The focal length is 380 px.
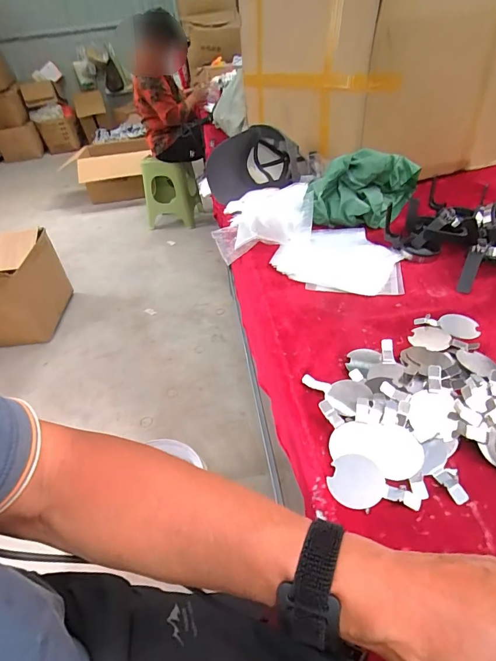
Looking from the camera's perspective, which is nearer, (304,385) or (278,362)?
(304,385)

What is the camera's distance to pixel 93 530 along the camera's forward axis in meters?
0.247

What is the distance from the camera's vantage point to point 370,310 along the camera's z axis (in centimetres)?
59.6

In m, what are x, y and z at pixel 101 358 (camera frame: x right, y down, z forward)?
(-0.647, 0.125, 1.665)

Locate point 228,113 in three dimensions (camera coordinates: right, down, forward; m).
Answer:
(-0.088, -0.977, 1.703)

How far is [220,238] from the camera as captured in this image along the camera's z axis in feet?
2.760

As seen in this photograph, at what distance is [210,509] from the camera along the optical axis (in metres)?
0.244

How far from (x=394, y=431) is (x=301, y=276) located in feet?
1.170

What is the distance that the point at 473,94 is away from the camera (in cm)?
96.2

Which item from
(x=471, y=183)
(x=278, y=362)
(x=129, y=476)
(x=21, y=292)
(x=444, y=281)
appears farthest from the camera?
(x=21, y=292)

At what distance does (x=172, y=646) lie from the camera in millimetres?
338

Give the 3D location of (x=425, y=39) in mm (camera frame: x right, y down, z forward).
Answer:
(389, -639, 831)

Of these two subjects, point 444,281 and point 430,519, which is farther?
point 444,281

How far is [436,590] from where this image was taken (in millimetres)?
207

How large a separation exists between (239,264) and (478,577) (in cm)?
65.1

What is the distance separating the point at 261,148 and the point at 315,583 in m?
1.088

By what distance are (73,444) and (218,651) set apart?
0.725 ft

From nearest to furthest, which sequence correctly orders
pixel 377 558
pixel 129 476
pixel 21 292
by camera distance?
pixel 377 558 → pixel 129 476 → pixel 21 292

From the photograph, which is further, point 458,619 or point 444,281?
point 444,281

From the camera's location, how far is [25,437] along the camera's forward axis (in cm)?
24.6

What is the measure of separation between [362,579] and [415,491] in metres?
0.181

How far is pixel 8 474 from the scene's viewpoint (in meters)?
0.228

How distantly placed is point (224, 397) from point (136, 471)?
1136mm
